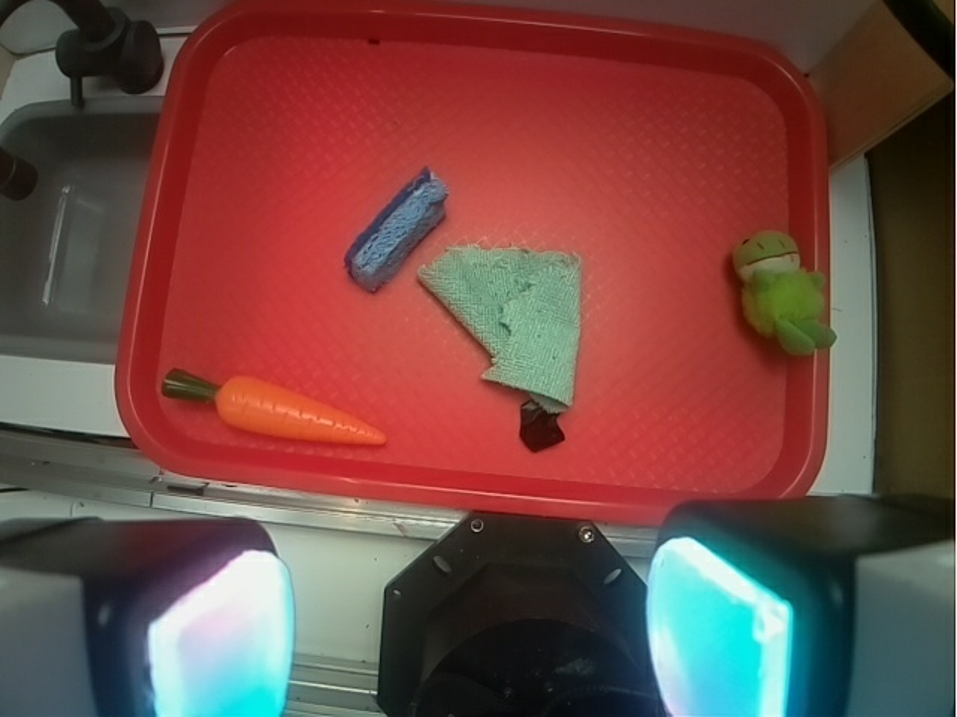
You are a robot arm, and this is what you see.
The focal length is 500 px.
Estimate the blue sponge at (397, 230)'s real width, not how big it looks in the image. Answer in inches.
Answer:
Around 1.0 in across.
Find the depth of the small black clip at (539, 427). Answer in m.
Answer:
I'd say 0.276 m.
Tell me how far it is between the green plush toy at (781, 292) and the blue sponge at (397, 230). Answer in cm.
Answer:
21.1 cm
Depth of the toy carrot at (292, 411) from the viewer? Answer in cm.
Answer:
The camera is 26.6 cm from the toy carrot at (292, 411).
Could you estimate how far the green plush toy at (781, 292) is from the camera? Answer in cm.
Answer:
Roughly 25.9 cm.
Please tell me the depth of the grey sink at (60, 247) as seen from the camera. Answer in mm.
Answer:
Roughly 302 mm from the viewpoint.
